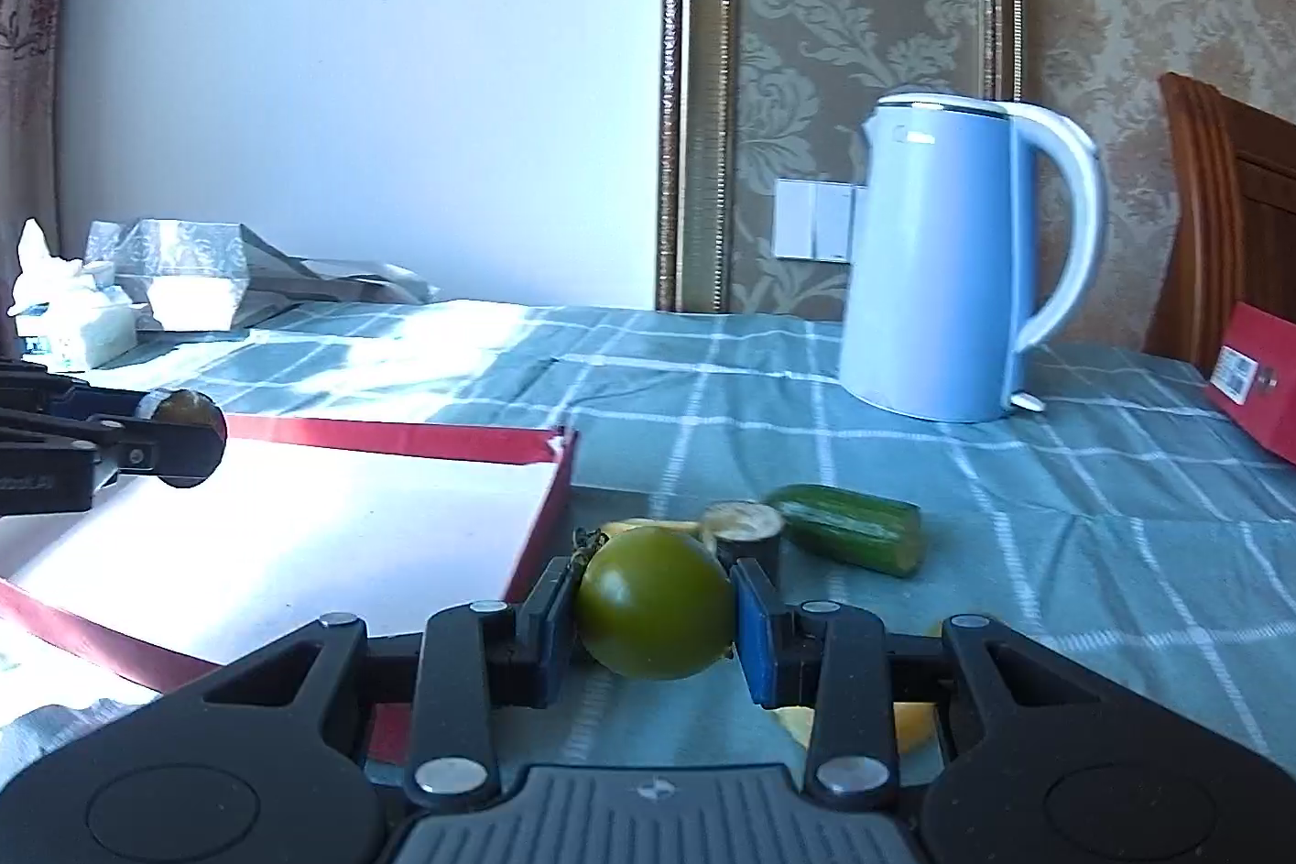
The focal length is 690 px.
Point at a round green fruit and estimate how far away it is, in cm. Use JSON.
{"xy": [654, 597], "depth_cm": 11.9}
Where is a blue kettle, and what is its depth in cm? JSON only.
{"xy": [944, 267], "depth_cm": 44.2}
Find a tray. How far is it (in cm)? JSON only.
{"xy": [404, 436], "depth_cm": 35.9}
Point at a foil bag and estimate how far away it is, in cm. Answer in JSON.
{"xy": [173, 267], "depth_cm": 62.8}
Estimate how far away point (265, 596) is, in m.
0.26
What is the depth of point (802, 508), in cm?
31.0
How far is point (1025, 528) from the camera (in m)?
0.32
